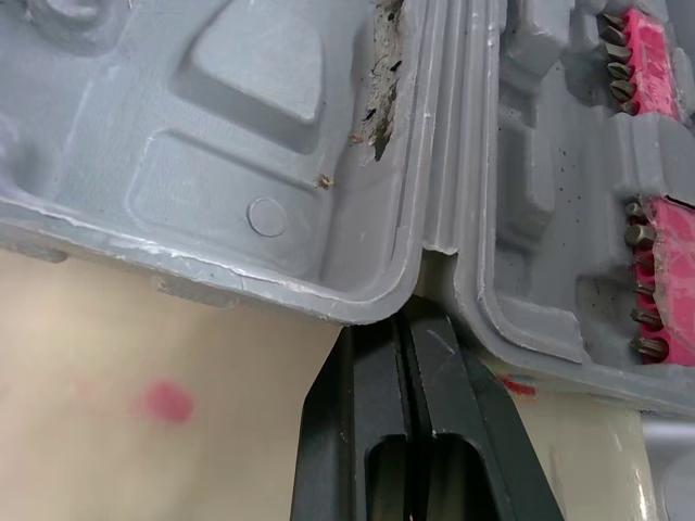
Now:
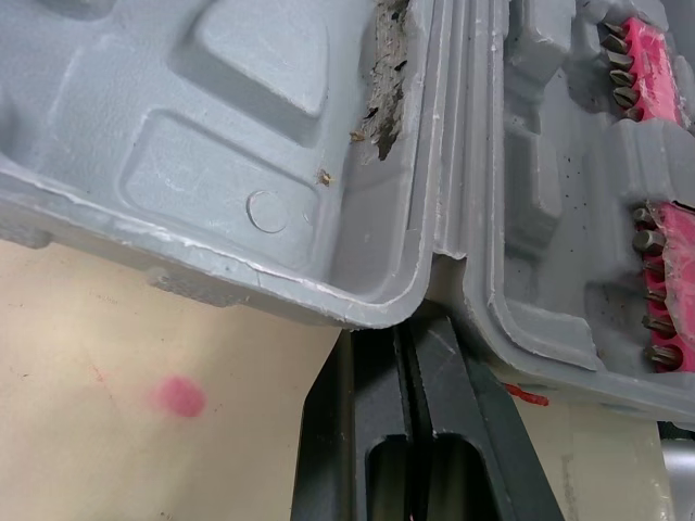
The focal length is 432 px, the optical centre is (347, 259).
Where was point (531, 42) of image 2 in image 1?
[529, 35]
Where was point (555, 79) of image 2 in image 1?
[553, 72]
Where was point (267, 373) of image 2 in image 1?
[257, 376]
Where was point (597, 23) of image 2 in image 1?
[597, 14]
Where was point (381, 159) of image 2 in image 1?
[377, 159]
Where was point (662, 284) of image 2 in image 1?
[652, 278]
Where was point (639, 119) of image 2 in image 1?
[634, 113]
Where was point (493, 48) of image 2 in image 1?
[489, 42]
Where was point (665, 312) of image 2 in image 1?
[653, 305]
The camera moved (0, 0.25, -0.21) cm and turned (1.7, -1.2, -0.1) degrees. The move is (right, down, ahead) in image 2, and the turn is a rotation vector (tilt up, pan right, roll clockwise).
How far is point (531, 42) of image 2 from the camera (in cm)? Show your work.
Same point in image 1: (529, 35)
Lens distortion: small
With the camera's turn undone = (529, 35) rotated by (-1.7, 1.2, 0.1) degrees = (537, 49)
Disparity in y = 49 - 42 = 7 px, too small to triangulate
Estimated depth ≈ 12.9 cm
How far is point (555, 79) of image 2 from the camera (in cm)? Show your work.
Same point in image 1: (553, 72)
Lens distortion: small
With the camera's turn undone = (553, 72) rotated by (-1.7, 1.2, 0.1) degrees = (562, 86)
Disparity in x = 562 - 555 = 7 px, too small to triangulate
Estimated depth ≈ 14.3 cm
